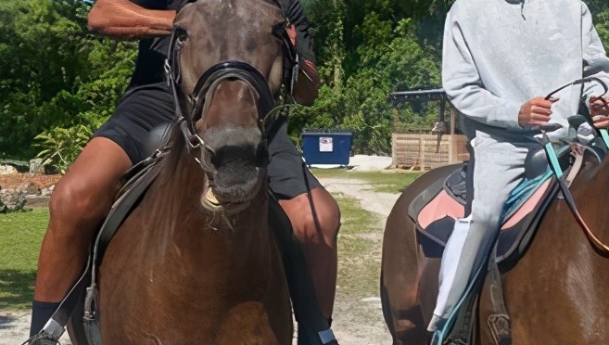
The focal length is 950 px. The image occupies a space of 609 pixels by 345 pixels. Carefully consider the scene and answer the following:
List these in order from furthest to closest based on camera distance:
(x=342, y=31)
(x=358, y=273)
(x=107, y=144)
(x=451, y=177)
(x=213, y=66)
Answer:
(x=342, y=31) → (x=358, y=273) → (x=451, y=177) → (x=107, y=144) → (x=213, y=66)

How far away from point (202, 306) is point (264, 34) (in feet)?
3.39

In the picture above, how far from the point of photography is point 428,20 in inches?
1600

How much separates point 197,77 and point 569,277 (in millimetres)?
1867

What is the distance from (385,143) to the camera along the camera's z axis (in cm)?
4158

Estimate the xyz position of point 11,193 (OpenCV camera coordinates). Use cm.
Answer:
(-600, 42, 2016)

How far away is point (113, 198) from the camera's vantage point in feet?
14.0

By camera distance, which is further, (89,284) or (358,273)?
(358,273)

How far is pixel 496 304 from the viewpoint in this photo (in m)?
4.33

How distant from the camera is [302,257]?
4.12 meters

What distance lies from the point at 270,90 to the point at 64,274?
1481mm

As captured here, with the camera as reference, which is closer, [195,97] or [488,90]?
[195,97]

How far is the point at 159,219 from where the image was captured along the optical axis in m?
3.74

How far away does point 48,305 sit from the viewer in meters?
4.21

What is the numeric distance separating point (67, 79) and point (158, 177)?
24.8 metres

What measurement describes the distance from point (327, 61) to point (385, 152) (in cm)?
529

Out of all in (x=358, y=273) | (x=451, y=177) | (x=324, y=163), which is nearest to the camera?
(x=451, y=177)

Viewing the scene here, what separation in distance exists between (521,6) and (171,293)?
2.24m

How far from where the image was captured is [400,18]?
4387cm

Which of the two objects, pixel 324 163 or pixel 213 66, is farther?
pixel 324 163

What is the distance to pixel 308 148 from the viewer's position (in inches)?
1406

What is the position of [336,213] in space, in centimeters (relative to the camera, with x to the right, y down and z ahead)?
(14, 18, 425)

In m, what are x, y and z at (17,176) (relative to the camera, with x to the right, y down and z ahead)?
(-6.63, 0.09, 22.68)
